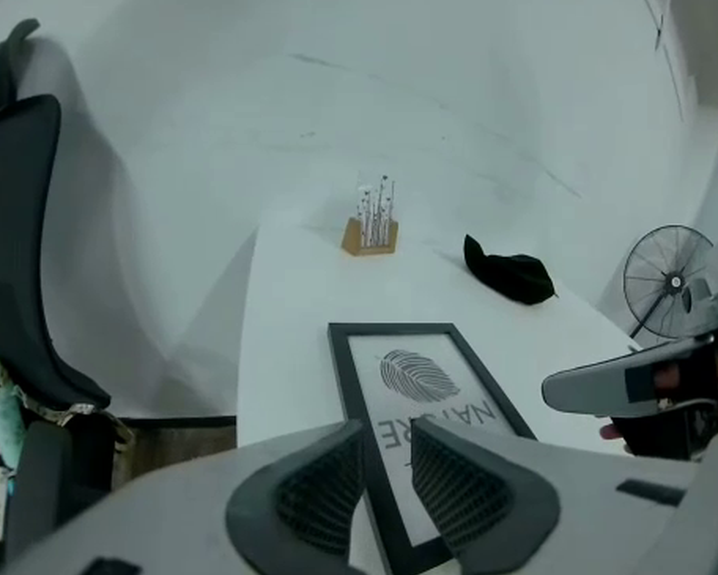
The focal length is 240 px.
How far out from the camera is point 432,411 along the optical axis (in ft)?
0.559

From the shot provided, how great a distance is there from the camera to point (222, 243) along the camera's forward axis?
0.453 meters

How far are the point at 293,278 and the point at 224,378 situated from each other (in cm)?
51.5

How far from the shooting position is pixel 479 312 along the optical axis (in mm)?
347

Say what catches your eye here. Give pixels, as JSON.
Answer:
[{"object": "fan", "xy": [668, 284]}]

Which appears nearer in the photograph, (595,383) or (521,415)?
(595,383)

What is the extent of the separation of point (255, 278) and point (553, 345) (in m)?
0.465

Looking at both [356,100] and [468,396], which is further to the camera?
[356,100]

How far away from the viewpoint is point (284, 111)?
36.6 cm

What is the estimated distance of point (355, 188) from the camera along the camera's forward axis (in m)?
0.476

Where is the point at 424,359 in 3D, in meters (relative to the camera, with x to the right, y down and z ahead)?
(0.064, 0.072, 0.223)

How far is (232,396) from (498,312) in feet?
2.517

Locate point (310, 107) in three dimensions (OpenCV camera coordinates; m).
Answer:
(-0.091, -0.321, 0.374)

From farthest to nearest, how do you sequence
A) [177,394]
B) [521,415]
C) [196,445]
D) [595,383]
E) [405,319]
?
1. [196,445]
2. [177,394]
3. [405,319]
4. [521,415]
5. [595,383]

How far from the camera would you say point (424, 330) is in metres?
0.263

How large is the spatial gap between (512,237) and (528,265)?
0.747 feet

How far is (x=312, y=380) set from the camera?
18.5cm

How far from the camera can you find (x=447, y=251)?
0.586 meters
